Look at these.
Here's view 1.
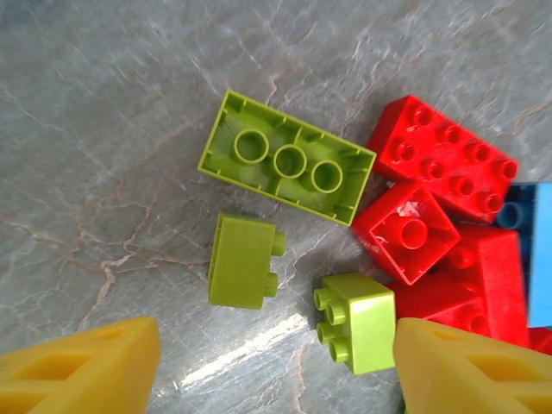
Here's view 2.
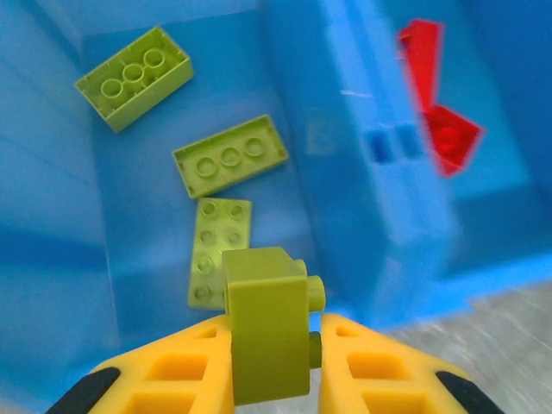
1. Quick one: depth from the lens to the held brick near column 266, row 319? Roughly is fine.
3 inches
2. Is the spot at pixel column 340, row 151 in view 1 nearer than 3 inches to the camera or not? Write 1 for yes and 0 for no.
0
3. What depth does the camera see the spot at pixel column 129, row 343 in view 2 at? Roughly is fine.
8 inches
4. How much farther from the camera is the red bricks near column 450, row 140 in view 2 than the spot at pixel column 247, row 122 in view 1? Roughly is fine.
3 inches
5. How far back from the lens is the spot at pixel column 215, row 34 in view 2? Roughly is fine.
9 inches
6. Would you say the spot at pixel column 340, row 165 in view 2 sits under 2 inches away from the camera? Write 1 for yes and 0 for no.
0
